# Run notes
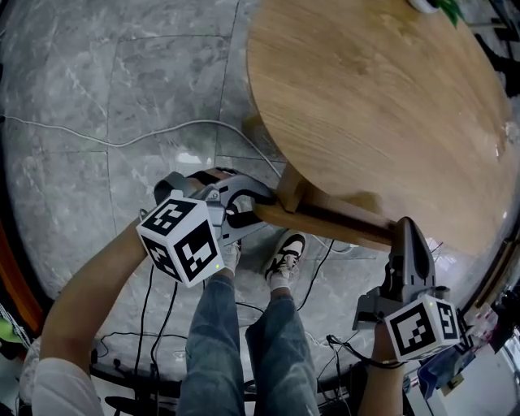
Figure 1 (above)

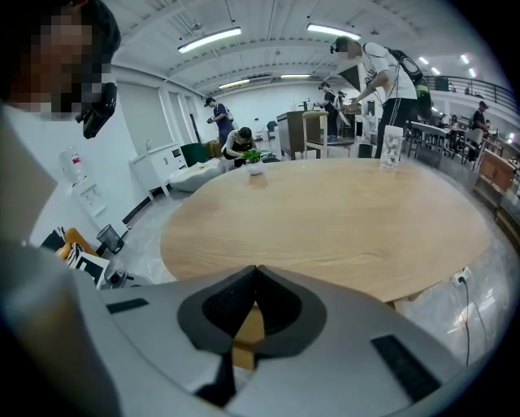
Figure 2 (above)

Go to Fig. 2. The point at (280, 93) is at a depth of 350.5 cm.
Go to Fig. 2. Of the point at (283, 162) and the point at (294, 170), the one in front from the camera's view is the point at (294, 170).
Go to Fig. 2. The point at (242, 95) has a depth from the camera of 358.0 cm.
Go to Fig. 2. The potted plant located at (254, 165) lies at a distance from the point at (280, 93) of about 507.1 cm.
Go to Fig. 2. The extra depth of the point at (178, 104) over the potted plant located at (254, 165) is 256.1 cm.
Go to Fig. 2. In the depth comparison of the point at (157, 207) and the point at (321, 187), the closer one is the point at (321, 187).
